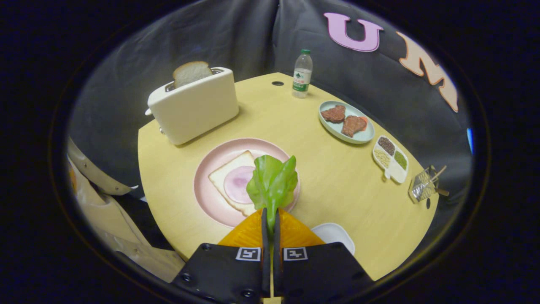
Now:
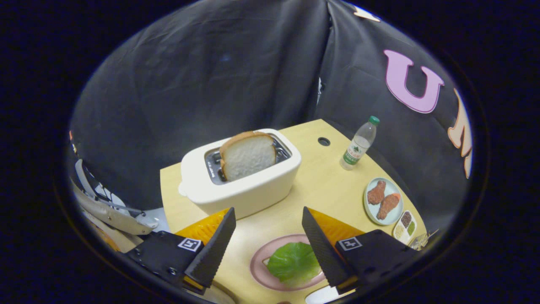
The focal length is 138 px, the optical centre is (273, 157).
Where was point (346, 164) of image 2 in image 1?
[297, 93]
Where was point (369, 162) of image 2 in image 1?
[326, 95]
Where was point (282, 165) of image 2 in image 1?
[214, 76]
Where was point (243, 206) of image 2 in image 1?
[190, 114]
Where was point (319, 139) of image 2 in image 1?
[274, 82]
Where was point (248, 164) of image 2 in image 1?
[192, 79]
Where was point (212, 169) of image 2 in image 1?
[170, 89]
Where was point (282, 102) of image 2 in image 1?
[241, 66]
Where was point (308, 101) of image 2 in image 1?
[266, 63]
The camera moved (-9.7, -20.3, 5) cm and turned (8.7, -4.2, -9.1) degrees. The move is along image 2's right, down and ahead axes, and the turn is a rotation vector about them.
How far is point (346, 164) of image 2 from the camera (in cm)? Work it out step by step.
In image 1: (297, 93)
Lens distortion: too large to triangulate
Depth by eye ≈ 43.1 cm
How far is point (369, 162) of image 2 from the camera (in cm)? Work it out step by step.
In image 1: (326, 95)
Lens distortion: too large to triangulate
Depth by eye ≈ 48.4 cm
